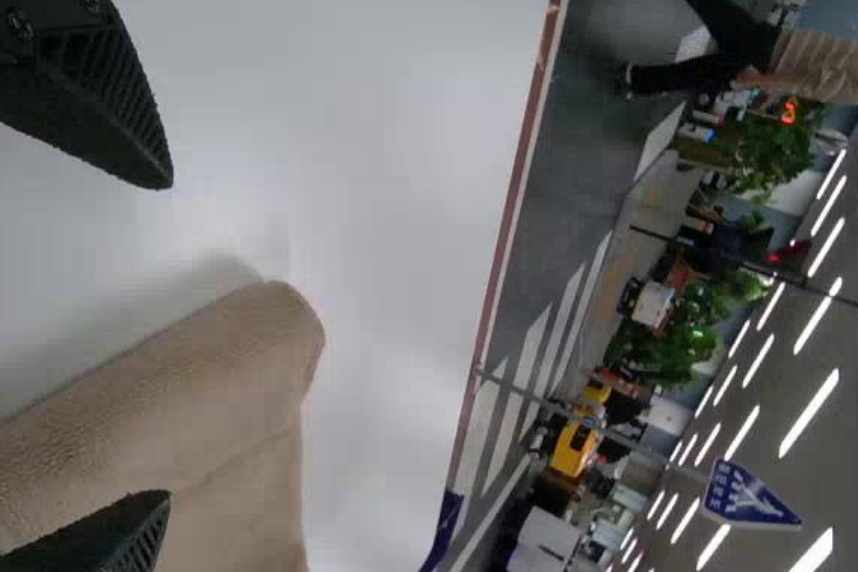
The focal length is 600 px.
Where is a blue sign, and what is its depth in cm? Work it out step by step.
Position in the image: (736, 501)
Edge pixels: (709, 486), (801, 519)
Apparent size = sqrt((801 - 709)^2 + (519 - 486)^2) = 98 px
Real size ≈ 50.6 cm
Distance = focal length * real size / apparent size = 600 * 50.6 / 98 = 309.8 cm
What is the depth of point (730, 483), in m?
3.267
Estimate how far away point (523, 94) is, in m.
0.560
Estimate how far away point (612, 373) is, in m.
9.538
